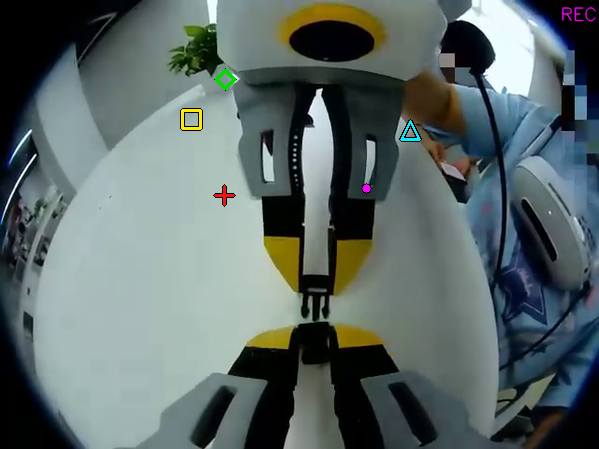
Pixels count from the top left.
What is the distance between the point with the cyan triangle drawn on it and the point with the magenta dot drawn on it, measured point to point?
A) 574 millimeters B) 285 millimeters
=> B)
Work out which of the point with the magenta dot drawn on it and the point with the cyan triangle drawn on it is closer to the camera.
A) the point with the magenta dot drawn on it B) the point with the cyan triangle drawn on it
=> A)
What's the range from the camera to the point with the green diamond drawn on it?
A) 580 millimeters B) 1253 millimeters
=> A)
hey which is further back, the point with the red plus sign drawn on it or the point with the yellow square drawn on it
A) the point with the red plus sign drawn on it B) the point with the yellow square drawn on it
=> B)
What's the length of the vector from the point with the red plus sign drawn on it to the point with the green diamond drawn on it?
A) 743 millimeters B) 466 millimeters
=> A)
